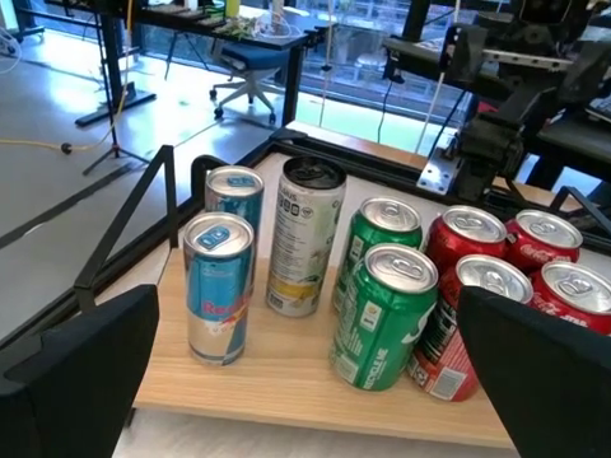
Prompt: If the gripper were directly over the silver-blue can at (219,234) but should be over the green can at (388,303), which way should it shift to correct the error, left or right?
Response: Right

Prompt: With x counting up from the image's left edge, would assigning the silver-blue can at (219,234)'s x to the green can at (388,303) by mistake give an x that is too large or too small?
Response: Too small

